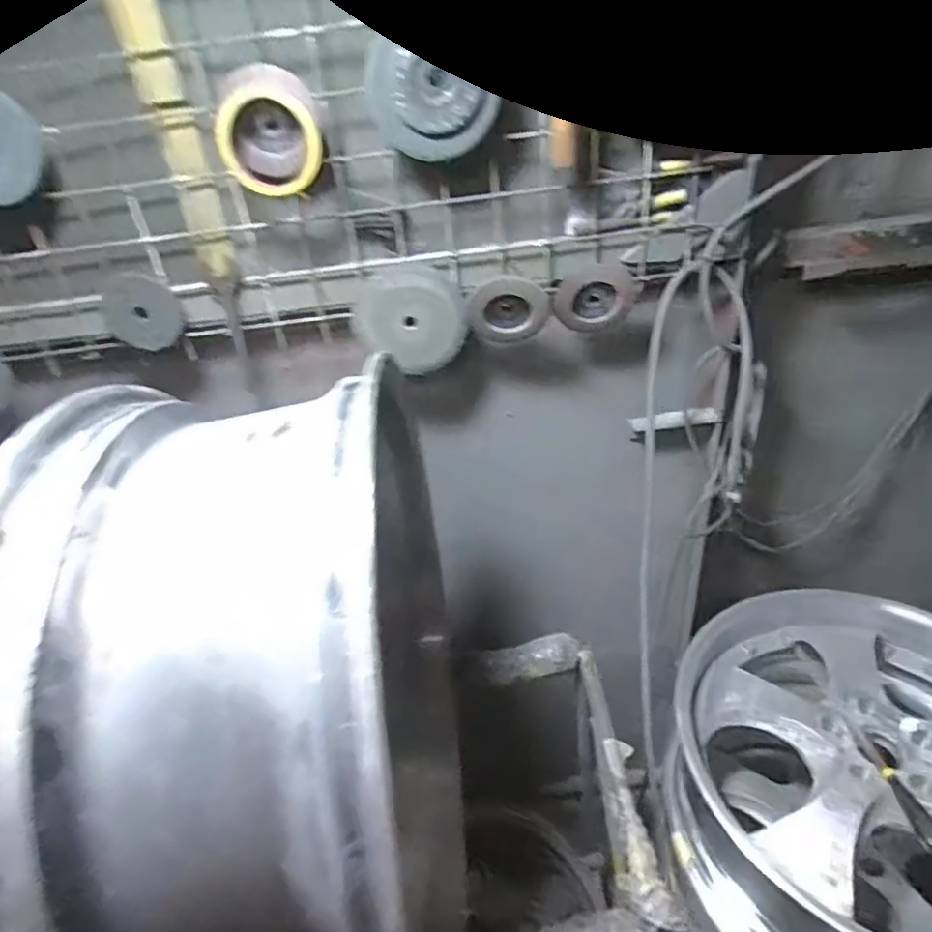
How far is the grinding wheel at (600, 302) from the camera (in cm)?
73.9
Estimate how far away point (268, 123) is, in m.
0.587
